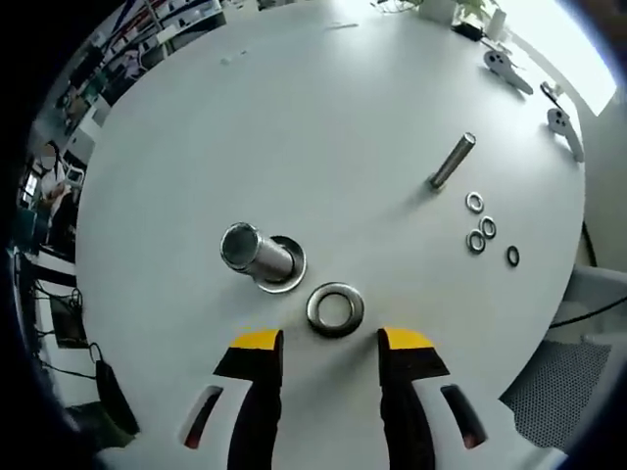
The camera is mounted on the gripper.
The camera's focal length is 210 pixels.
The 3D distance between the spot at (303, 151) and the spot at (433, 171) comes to 4.3 in.
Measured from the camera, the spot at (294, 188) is 5.9 in away.
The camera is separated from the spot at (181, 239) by 5.7 in.
